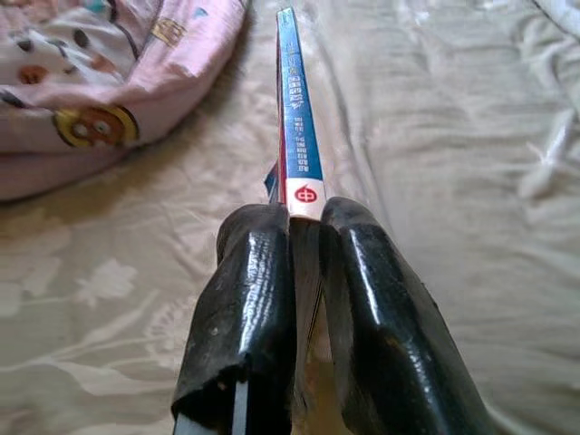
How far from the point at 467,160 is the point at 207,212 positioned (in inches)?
11.15

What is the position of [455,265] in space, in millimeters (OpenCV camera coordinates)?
(146, 43, 311)

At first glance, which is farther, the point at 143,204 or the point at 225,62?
the point at 225,62

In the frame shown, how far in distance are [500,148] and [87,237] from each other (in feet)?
1.47

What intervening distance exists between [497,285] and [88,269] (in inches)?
14.08

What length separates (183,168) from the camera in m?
0.40

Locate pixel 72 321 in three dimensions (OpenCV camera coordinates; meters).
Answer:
(-0.177, 0.087, 0.299)

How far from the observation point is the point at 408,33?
1.846ft

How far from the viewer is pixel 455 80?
19.17 inches

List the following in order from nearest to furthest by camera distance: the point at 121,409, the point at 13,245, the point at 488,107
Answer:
the point at 121,409 < the point at 13,245 < the point at 488,107

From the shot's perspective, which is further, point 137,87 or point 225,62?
point 225,62

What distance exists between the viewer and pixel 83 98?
0.35m

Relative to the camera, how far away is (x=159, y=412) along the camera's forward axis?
25.4 centimetres

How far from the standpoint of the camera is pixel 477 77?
48.9 centimetres

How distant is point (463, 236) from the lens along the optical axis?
1.082ft

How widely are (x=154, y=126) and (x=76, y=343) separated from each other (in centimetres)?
23.2

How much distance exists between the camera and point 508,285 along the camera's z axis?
29.8 cm

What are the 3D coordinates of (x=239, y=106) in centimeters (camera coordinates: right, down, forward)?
(-6.1, -14.1, 46.5)

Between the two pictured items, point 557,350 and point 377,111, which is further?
point 377,111

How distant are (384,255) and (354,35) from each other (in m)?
0.58

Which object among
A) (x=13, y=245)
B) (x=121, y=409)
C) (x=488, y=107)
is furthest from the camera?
(x=488, y=107)

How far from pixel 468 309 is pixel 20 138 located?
1.398 feet

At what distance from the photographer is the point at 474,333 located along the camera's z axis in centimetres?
27.5
